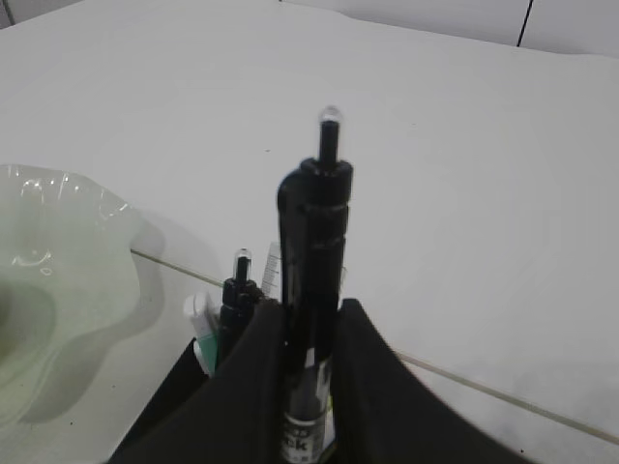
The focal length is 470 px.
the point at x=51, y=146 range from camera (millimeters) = 471
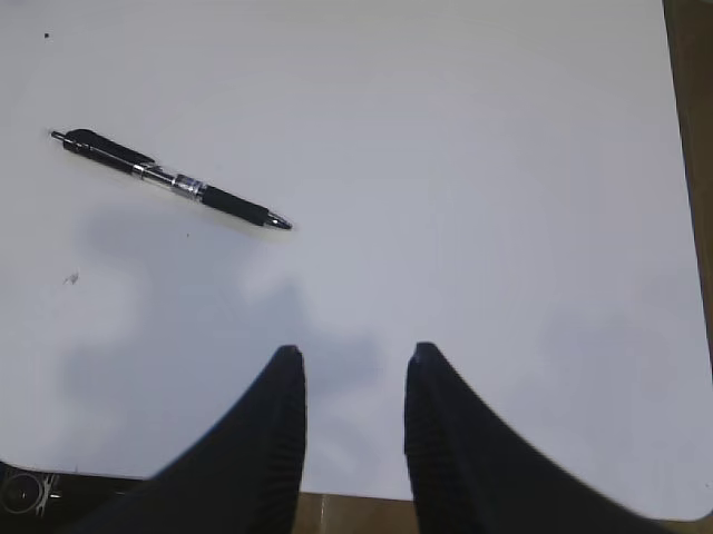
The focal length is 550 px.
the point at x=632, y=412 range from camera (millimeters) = 333
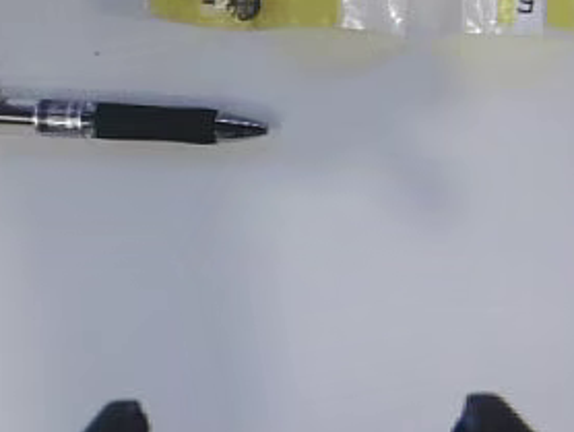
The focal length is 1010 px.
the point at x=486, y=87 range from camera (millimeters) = 315
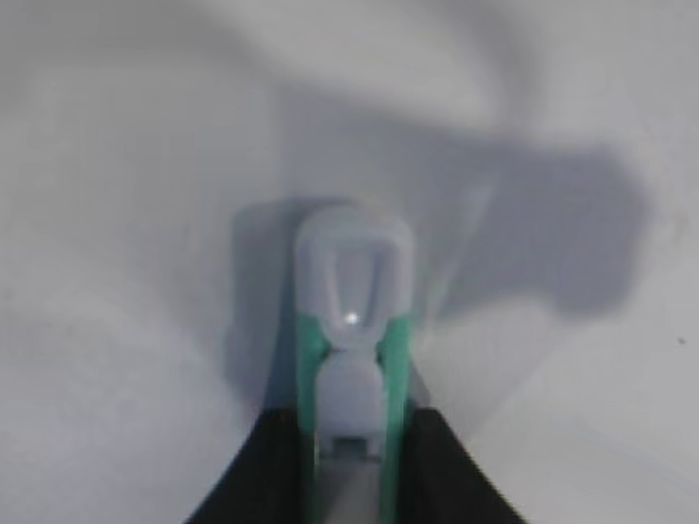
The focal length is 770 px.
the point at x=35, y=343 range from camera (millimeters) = 107
